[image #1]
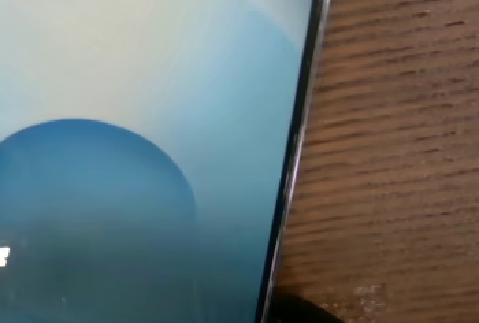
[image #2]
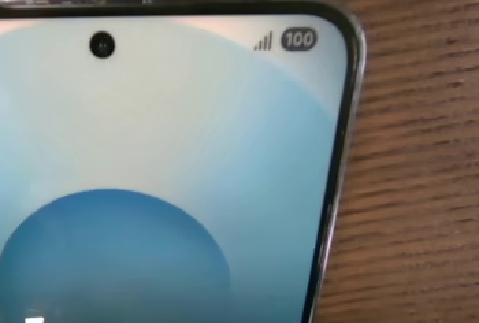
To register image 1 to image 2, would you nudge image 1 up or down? down
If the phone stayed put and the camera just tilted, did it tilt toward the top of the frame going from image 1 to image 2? yes
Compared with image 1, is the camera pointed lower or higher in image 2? higher
